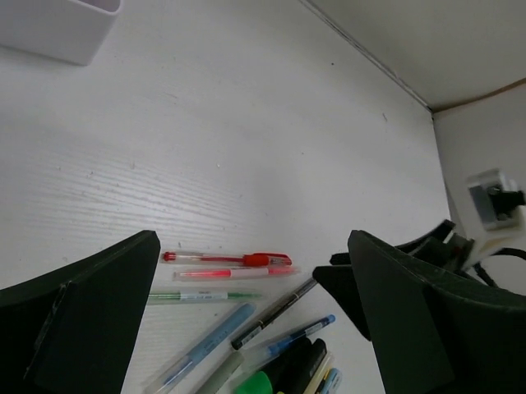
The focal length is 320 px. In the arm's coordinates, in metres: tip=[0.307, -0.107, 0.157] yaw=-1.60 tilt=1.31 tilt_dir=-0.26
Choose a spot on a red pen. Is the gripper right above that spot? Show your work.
Red pen: pixel (261, 258)
Spot straight below the gripper: (136, 270)
Offset right in the image ~ 0.127 m
Offset up in the image ~ 0.022 m
Image right, in the arm's axes = (cos(yaw), sin(yaw)) = (cos(-1.60), sin(-1.60)) = (-0.029, -1.000)
Image up, in the arm's axes = (-sin(yaw), cos(yaw)) = (1.000, -0.029)
Move = offset right * image right + offset up * image up = 0.127 * (-0.029, -1.000) + 0.022 * (1.000, -0.029) = (0.018, -0.128) m
Target = tip + move = (0.307, -0.107) + (0.018, -0.128) = (0.325, -0.235) m
Length of the move = sqrt(0.018**2 + (-0.128)**2) = 0.129 m
Lined up (within 0.02 m)? 0.129 >= 0.02, so no
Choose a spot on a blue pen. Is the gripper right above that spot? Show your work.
Blue pen: pixel (256, 356)
Spot straight below the gripper: (136, 270)
Offset right in the image ~ 0.126 m
Offset up in the image ~ -0.073 m
Image right, in the arm's axes = (cos(yaw), sin(yaw)) = (cos(-1.60), sin(-1.60)) = (-0.029, -1.000)
Image up, in the arm's axes = (-sin(yaw), cos(yaw)) = (1.000, -0.029)
Move = offset right * image right + offset up * image up = 0.126 * (-0.029, -1.000) + (-0.073) * (1.000, -0.029) = (-0.077, -0.124) m
Target = tip + move = (0.307, -0.107) + (-0.077, -0.124) = (0.230, -0.231) m
Length of the move = sqrt((-0.077)**2 + (-0.124)**2) = 0.146 m
Lined up (within 0.02 m)? 0.146 >= 0.02, so no
